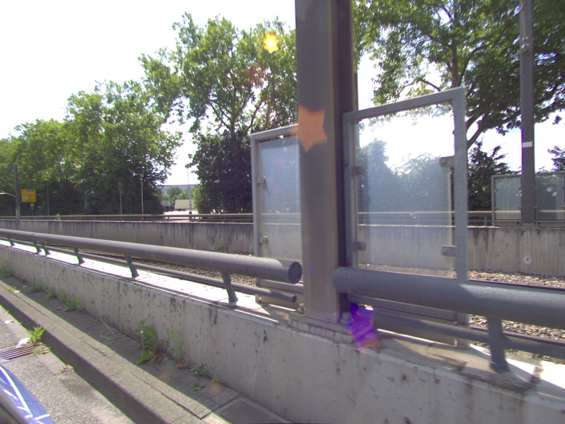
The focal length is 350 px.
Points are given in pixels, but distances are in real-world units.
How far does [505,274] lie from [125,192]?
44.4m

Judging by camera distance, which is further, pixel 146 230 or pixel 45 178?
pixel 45 178

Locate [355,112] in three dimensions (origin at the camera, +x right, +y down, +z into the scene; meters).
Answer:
(0.42, -0.56, 2.02)

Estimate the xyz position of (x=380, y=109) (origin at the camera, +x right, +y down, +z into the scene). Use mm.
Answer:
(572, -581, 2028)

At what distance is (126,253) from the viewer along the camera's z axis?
18949 millimetres

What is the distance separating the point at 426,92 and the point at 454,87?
143mm

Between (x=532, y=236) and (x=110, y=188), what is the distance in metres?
50.3

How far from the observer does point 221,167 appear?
30351 mm

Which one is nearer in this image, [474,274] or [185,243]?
[474,274]

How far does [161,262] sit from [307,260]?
5.44m

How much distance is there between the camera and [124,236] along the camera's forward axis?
2235 centimetres

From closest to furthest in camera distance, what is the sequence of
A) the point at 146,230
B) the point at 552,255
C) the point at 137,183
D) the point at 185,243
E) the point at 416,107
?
the point at 416,107 < the point at 552,255 < the point at 185,243 < the point at 146,230 < the point at 137,183

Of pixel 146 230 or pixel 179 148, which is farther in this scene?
pixel 179 148

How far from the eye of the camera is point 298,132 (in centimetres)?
239

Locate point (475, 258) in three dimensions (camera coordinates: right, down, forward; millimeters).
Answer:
(5051, 1168, 9058)

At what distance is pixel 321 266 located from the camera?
1104cm

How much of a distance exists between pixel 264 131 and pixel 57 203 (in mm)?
78273

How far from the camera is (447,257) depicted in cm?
951

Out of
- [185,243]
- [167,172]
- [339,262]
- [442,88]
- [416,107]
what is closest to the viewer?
[442,88]

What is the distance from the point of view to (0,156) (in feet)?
239

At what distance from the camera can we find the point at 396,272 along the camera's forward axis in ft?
30.8

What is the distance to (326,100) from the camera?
6.83ft

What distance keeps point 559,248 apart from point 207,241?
13.2 m
